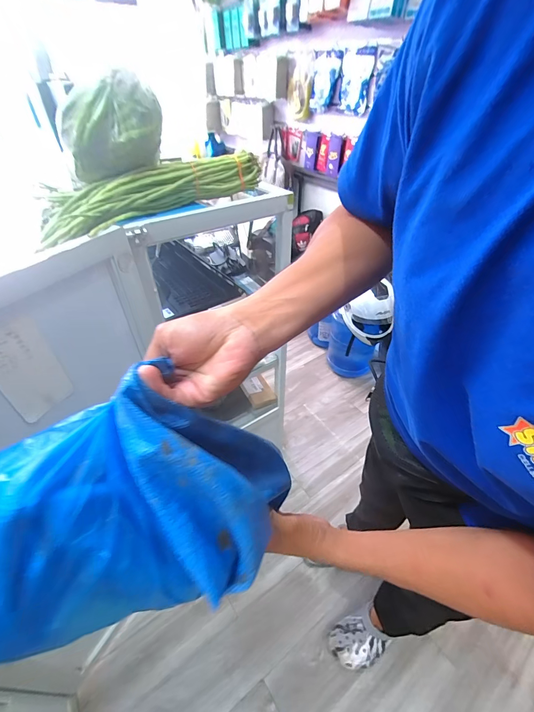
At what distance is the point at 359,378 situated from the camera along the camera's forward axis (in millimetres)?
1725

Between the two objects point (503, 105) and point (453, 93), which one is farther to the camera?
point (453, 93)

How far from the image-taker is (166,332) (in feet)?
0.901

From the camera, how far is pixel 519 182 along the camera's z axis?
6.36 inches

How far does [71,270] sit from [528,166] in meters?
0.547

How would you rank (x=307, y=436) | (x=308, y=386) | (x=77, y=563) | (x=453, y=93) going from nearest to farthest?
1. (x=453, y=93)
2. (x=77, y=563)
3. (x=307, y=436)
4. (x=308, y=386)

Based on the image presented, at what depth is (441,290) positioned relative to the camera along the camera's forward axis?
0.211 metres

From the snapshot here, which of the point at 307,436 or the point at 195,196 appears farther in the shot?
the point at 307,436

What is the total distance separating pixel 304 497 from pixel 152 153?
3.996 ft

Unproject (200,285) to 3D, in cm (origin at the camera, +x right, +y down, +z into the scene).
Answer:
(-18.5, -19.8, 87.6)

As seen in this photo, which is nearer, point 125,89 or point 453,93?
point 453,93

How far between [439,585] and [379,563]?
0.068m

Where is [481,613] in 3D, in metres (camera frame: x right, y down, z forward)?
(0.217, 0.260, 0.317)

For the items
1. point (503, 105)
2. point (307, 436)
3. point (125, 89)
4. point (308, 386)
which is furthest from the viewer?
point (308, 386)

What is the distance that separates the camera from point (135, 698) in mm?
820

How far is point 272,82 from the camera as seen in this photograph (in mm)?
1870

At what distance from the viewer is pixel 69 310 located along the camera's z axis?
1.726 ft

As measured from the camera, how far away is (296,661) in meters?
0.909

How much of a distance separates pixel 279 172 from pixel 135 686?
7.282 feet

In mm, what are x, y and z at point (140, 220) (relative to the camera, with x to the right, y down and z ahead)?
(-232, -248, 575)

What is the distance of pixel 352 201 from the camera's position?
1.100ft

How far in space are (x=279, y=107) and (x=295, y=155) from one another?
25.9cm

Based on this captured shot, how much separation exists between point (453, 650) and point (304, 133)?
223.7 centimetres
